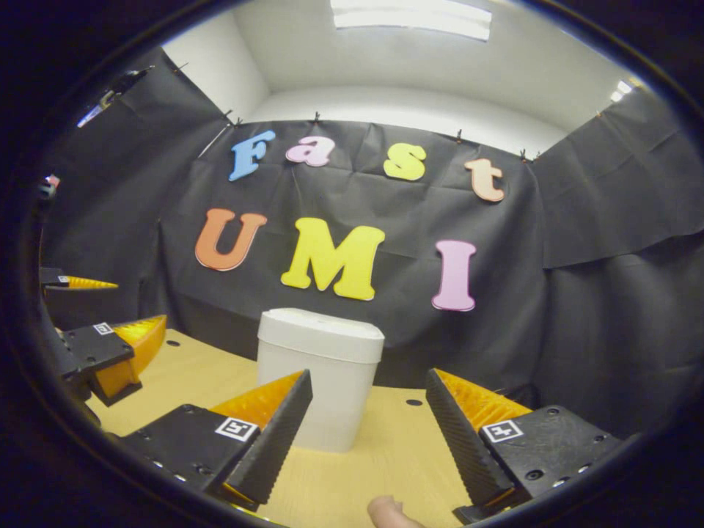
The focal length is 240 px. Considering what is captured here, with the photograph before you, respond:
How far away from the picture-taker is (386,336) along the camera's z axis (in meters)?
0.755

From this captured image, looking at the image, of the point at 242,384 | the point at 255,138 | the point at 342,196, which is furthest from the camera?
the point at 255,138

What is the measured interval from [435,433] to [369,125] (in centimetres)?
144.3

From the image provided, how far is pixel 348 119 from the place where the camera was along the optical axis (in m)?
1.061

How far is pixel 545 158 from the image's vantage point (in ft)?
2.464

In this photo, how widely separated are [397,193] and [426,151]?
334mm

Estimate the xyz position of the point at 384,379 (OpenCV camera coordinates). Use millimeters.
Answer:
(108, 467, 740)

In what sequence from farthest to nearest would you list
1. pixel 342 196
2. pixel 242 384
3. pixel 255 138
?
pixel 255 138, pixel 342 196, pixel 242 384

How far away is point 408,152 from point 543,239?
763mm

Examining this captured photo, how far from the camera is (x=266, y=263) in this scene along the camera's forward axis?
0.850m

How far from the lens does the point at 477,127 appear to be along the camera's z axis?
38.82 inches

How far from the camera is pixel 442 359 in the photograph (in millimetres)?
730

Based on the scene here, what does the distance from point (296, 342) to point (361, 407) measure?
16.0cm

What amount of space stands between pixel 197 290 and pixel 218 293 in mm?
112

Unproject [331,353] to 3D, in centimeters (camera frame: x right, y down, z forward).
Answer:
(-3.2, 14.2, 31.0)

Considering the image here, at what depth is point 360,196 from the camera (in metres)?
0.924

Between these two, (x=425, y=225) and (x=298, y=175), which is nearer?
(x=425, y=225)

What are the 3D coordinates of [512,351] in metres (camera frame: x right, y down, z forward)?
(0.598, 0.376, 0.676)

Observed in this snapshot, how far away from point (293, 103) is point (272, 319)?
1.513 metres

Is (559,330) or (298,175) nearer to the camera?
(559,330)

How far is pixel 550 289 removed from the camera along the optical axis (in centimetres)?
67.5

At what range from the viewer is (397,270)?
82.4 centimetres
